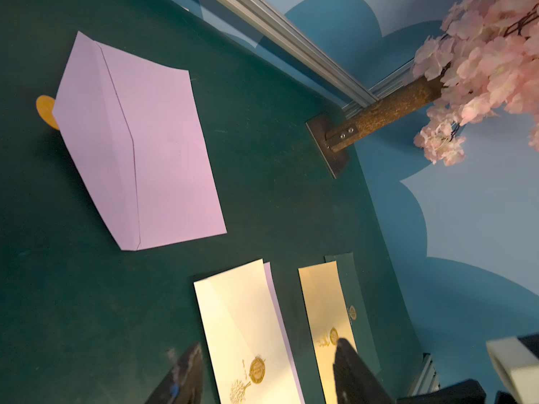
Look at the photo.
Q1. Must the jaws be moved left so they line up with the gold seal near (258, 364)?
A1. yes

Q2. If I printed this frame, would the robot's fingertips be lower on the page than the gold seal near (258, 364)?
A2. No.

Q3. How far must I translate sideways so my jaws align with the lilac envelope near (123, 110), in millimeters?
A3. 155mm left.

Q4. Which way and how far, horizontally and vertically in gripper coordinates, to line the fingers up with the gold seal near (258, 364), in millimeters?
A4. Move the gripper 13mm left and 194mm down.

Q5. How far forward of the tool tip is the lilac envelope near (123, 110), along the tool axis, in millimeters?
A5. I'd say 211mm.

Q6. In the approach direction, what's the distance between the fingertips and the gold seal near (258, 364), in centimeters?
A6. The gold seal near (258, 364) is 11.4cm ahead.

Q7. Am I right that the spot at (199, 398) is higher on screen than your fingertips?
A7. No.

